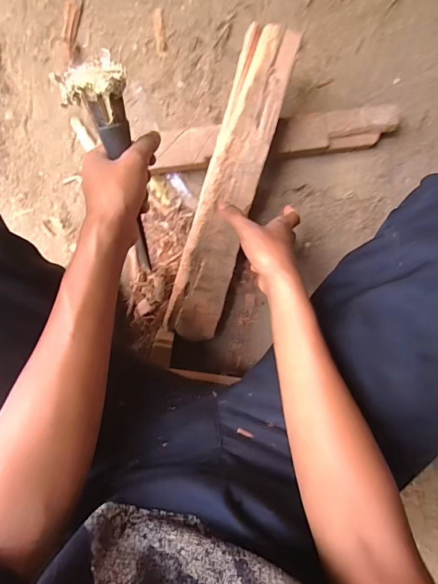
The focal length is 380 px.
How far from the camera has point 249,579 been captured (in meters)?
0.24

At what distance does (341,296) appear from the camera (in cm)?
41.6

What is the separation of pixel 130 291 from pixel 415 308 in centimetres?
39.6

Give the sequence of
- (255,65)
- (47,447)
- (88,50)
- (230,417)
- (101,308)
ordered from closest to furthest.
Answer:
(47,447), (101,308), (230,417), (255,65), (88,50)

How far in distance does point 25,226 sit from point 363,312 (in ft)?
1.69

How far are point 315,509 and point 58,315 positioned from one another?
9.88 inches

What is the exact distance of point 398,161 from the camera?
24.46 inches

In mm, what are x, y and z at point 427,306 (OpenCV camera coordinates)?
(197, 13, 356)

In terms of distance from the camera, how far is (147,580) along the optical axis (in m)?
0.23

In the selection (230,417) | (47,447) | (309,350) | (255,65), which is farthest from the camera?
(255,65)

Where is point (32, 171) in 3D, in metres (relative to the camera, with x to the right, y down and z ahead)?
(-0.296, -0.192, 0.598)

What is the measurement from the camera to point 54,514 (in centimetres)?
24.9

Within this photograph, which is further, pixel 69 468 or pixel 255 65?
pixel 255 65

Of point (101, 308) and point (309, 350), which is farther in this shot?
point (309, 350)

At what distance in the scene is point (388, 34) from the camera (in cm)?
61.0

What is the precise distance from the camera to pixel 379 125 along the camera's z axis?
568 millimetres

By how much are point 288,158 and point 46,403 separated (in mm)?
498

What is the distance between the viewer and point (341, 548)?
0.27 metres

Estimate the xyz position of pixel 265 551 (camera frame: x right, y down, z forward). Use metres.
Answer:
(0.035, 0.192, 0.279)

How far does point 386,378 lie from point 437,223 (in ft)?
0.56

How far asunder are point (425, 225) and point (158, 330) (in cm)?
37.7

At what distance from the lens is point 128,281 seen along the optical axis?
590 millimetres

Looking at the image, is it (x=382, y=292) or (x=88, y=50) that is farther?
(x=88, y=50)
